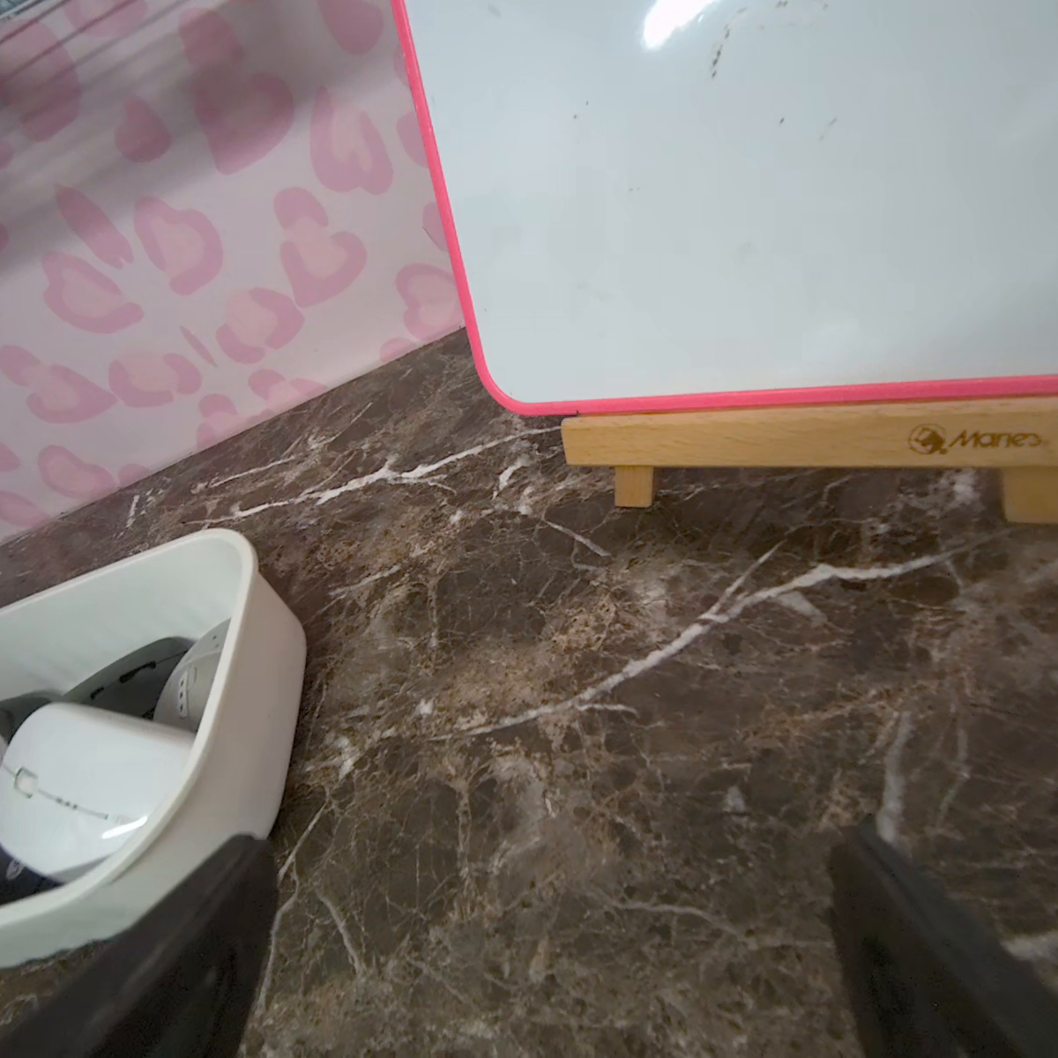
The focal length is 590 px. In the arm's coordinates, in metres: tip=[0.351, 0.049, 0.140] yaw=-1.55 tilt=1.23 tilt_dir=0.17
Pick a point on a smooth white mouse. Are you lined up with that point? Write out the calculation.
Smooth white mouse: at (93, 765)
Going straight down, the gripper lands at: (697, 985)
Gap right in the picture ≈ -0.228 m
Gap up in the picture ≈ 0.070 m
Picture right, in the arm's axes = (cos(yaw), sin(yaw)) = (cos(-1.55), sin(-1.55)) = (0.021, -1.000)
Picture up, in the arm's axes = (-sin(yaw), cos(yaw)) = (1.000, 0.021)
Move = gap right · picture right + gap up · picture up = -0.228 · (0.021, -1.000) + 0.070 · (1.000, 0.021) = (0.065, 0.229) m
Goal = tip + move = (0.351, 0.049) + (0.065, 0.229) = (0.416, 0.278) m
Length of the move = √(0.065² + 0.229²) = 0.238 m
Lined up (within 0.02 m)? 0.238 ≥ 0.02, so no
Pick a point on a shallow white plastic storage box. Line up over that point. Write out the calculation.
Shallow white plastic storage box: at (175, 589)
Going straight down, the gripper lands at: (697, 985)
Gap right in the picture ≈ -0.247 m
Gap up in the picture ≈ 0.167 m
Picture right, in the arm's axes = (cos(yaw), sin(yaw)) = (cos(-1.55), sin(-1.55)) = (0.021, -1.000)
Picture up, in the arm's axes = (-sin(yaw), cos(yaw)) = (1.000, 0.021)
Move = gap right · picture right + gap up · picture up = -0.247 · (0.021, -1.000) + 0.167 · (1.000, 0.021) = (0.162, 0.251) m
Goal = tip + move = (0.351, 0.049) + (0.162, 0.251) = (0.513, 0.300) m
Length of the move = √(0.162² + 0.251²) = 0.299 m
Lined up to begin with (within 0.02 m)? 0.299 ≥ 0.02, so no
